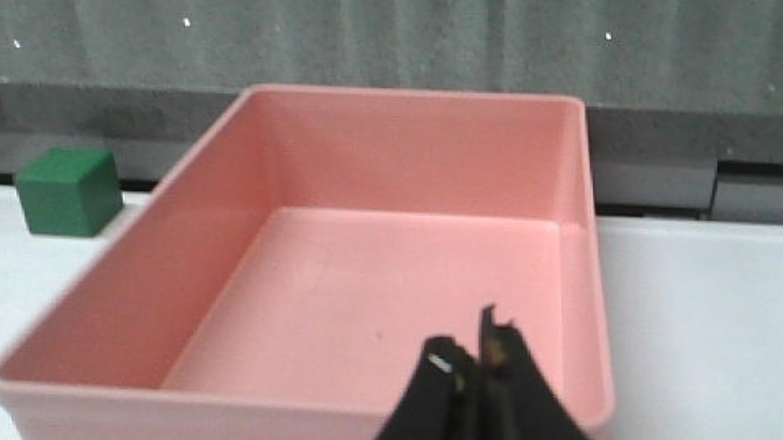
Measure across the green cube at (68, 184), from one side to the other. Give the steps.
Physical size ≈ 6.3 cm
Opposite edges: (68, 149), (68, 234)
Size in the image = 234 − 149 = 85 px
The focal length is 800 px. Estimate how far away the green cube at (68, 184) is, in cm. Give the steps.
Distance = focal length × physical size / size in the image = 800 × 6.3 / 85 = 59.3 cm
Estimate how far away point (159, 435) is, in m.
0.311
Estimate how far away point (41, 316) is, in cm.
34.4
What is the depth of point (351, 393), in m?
0.440
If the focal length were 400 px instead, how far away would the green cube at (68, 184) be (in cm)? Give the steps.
Distance = focal length × physical size / size in the image = 400 × 6.3 / 85 = 29.6 cm
